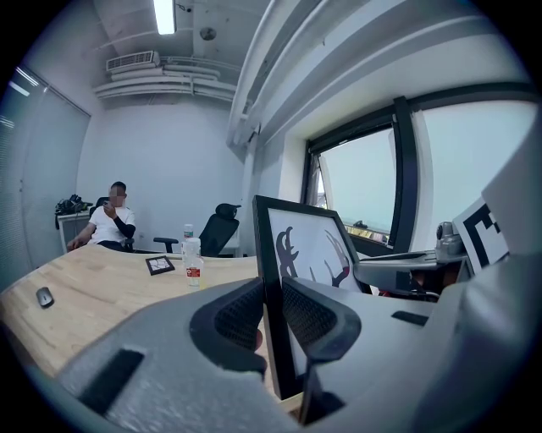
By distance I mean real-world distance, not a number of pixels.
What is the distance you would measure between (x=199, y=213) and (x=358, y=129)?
7.285ft

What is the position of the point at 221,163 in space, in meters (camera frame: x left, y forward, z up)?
(0.819, 1.958, 0.862)

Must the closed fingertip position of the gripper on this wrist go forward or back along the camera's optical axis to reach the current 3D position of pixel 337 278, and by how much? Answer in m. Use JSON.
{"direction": "forward", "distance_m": 0.022}

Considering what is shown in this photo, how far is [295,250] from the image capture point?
132 mm

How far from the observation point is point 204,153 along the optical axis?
5.973 ft

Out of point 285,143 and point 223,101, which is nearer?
point 285,143

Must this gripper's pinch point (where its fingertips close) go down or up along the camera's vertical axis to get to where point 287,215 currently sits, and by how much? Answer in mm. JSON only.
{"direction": "up", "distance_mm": 53}

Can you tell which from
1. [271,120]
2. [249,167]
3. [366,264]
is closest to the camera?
[366,264]

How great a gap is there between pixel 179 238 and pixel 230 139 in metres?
1.807

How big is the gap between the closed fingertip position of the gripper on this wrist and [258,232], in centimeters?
4.4

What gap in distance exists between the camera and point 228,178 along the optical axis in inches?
80.18

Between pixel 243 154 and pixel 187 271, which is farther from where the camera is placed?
pixel 243 154

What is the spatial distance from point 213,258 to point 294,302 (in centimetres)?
70.1

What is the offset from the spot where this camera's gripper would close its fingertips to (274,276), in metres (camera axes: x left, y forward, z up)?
(0.004, 0.001, -0.004)

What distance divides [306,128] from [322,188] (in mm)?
625

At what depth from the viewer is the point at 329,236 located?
0.516 ft

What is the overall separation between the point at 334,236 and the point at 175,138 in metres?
2.493

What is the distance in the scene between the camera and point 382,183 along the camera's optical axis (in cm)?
77.1

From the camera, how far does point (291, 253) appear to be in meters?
0.130

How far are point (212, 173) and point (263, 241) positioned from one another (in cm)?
214.2

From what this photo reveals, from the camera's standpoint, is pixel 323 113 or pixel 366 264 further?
pixel 323 113

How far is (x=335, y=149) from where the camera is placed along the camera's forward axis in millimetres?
1074

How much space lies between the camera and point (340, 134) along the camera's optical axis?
2.797 ft

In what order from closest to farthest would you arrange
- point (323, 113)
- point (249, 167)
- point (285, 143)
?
point (323, 113)
point (285, 143)
point (249, 167)

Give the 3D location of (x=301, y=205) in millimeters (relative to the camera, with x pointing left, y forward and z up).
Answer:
(-42, 166, 14)

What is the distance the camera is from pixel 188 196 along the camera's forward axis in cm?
179.2

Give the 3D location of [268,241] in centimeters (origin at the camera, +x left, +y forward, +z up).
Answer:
(0.2, 12.5, -2.6)
